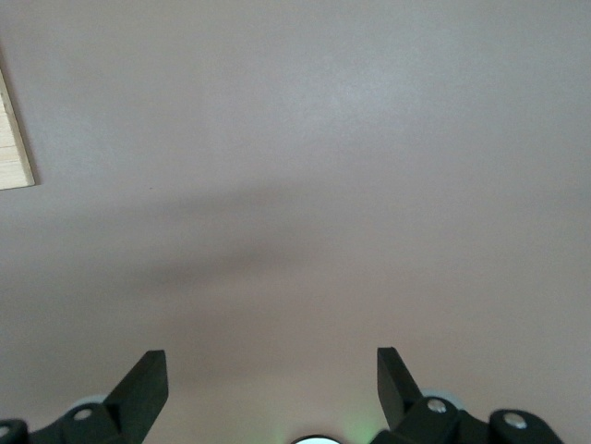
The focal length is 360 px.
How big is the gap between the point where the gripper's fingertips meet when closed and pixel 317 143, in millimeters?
441

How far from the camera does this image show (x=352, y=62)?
53.3 centimetres

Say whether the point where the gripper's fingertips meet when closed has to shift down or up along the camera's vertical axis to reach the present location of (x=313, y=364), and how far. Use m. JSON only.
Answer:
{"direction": "down", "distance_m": 0.200}

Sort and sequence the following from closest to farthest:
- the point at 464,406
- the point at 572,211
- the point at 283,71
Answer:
1. the point at 283,71
2. the point at 572,211
3. the point at 464,406

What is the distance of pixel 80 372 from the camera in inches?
25.90

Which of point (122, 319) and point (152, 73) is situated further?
point (122, 319)

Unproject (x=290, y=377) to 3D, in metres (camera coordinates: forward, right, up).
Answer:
(0.661, -0.014, -0.286)

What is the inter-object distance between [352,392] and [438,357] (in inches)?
6.76

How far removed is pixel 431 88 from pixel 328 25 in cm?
18.2

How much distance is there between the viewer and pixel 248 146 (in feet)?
1.85

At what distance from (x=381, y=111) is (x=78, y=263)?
562 mm

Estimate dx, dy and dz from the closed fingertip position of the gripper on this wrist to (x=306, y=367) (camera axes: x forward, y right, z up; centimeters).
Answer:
(49.2, 2.6, -20.5)

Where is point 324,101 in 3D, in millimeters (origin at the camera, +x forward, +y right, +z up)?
(547, 41, 187)

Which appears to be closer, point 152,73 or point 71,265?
point 152,73

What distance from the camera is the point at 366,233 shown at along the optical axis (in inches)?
23.48

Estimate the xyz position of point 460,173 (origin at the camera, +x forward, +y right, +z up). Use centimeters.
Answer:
(57.3, 26.2, 8.0)

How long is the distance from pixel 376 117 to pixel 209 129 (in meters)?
0.26

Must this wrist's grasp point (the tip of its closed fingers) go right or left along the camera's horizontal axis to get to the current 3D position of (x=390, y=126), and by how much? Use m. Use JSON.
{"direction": "right", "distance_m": 0.155}

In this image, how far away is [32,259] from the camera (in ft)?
1.99

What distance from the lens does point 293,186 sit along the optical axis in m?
0.58

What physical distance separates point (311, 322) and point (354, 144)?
0.31m

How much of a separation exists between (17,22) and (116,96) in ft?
0.55

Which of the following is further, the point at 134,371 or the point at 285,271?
the point at 285,271

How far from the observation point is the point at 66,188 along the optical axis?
1.893 feet

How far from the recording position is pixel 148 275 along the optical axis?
2.012ft

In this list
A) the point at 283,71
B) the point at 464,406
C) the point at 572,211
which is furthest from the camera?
the point at 464,406

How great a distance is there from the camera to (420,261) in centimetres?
60.8
